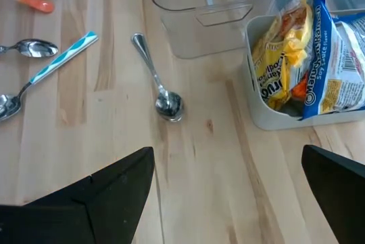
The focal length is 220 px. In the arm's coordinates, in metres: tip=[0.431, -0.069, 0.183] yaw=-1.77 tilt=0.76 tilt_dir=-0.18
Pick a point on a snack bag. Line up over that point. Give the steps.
Snack bag: at (349, 57)
Spot straight below the gripper: (224, 192)
Gap right in the picture ≈ 0.129 m
Gap up in the picture ≈ 0.120 m
Picture right, in the arm's axes = (cos(yaw), sin(yaw)) = (cos(-1.77), sin(-1.77)) = (-0.198, -0.980)
Picture up, in the arm's axes = (-sin(yaw), cos(yaw)) = (0.980, -0.198)
Move = gap right × picture right + gap up × picture up = 0.129 × (-0.198, -0.980) + 0.120 × (0.980, -0.198) = (0.092, -0.150) m
Target = tip + move = (0.431, -0.069) + (0.092, -0.150) = (0.523, -0.219) m
Length of the move = √(0.092² + (-0.150)²) = 0.176 m
Lined up already (within 0.02 m)? 0.176 ≥ 0.02, so no
